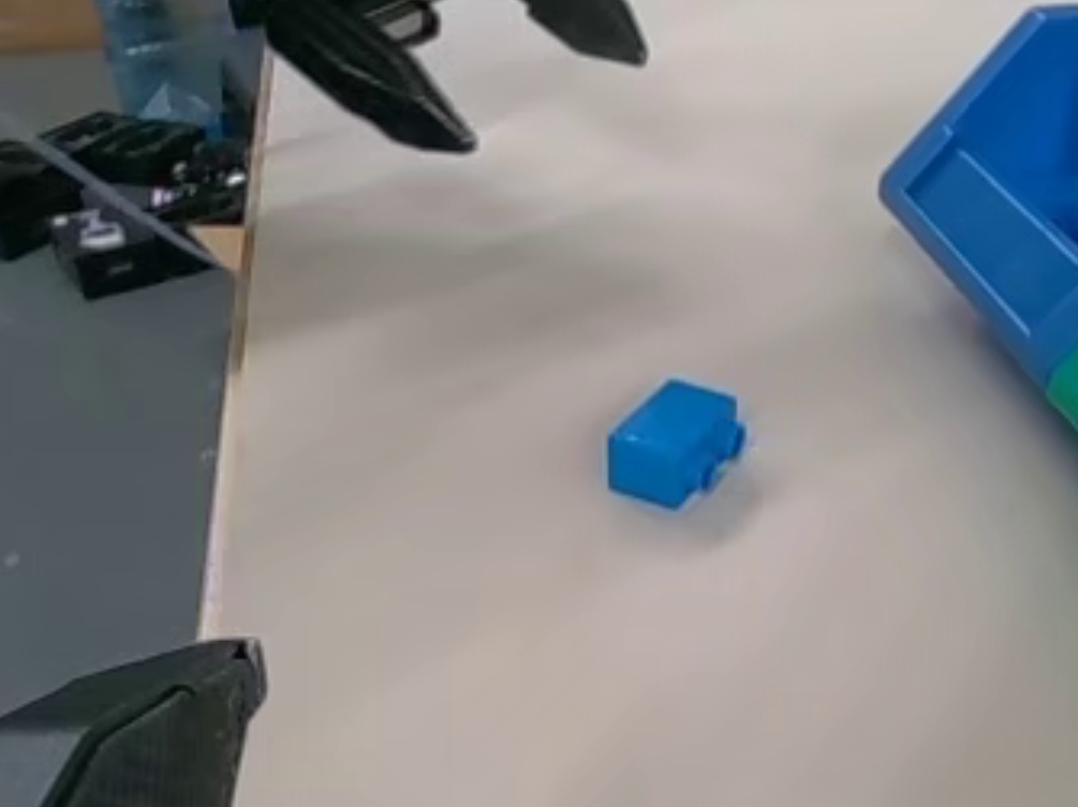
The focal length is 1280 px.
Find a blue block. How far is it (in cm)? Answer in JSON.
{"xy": [683, 432], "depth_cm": 29.2}
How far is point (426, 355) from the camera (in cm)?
35.2
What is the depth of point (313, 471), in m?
0.308
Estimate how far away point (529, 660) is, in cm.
25.4
